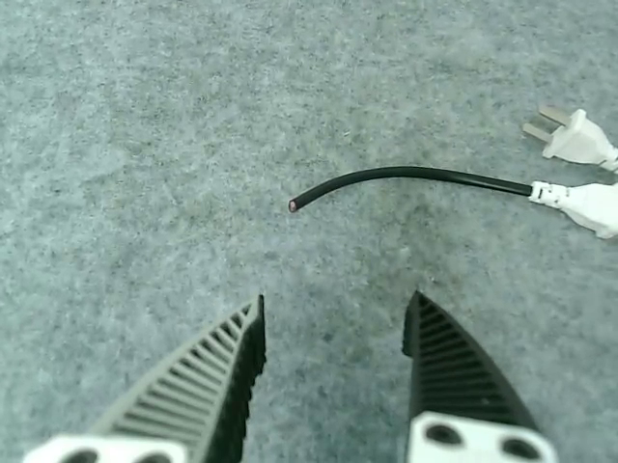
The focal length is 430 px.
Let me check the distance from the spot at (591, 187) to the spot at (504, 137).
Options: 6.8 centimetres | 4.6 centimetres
4.6 centimetres
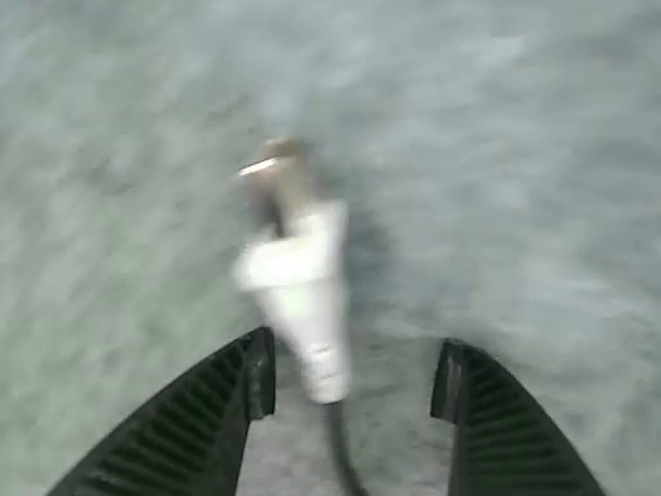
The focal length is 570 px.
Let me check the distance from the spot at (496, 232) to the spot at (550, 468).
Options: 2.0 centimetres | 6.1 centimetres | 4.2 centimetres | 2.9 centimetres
4.2 centimetres
